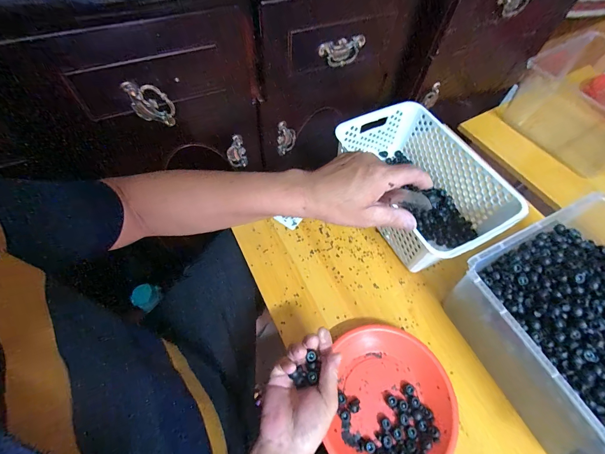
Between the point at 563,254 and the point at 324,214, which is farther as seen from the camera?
the point at 563,254

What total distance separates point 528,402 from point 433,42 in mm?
613

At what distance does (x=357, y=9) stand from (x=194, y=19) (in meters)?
0.259

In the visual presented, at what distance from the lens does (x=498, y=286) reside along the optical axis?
1.438 ft

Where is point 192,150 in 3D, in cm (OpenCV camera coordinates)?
(-20.9, -14.5, 55.2)

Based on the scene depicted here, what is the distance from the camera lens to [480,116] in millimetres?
771

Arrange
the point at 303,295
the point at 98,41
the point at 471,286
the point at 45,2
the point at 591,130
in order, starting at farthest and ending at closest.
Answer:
the point at 591,130 > the point at 303,295 > the point at 471,286 > the point at 98,41 > the point at 45,2

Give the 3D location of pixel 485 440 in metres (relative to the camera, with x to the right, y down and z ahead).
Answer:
(0.260, 0.302, 0.411)

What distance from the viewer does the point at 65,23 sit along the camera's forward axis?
0.323 meters

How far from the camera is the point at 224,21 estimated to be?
397mm

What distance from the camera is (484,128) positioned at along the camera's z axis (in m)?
0.772

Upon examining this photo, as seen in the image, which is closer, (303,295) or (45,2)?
(45,2)

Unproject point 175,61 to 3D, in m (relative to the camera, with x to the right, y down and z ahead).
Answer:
(-0.179, -0.233, 0.408)

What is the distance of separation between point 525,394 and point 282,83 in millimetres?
595

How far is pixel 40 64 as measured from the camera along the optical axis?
0.343 meters

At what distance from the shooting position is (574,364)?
0.368m

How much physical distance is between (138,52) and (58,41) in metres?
0.081

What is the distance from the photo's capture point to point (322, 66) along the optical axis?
518 mm

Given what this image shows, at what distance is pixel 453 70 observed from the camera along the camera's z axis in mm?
631

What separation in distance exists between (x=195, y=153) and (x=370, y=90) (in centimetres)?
38.1

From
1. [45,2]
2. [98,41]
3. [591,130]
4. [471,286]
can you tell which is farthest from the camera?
[591,130]

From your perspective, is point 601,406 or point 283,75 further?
point 283,75

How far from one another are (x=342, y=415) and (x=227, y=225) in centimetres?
30.4
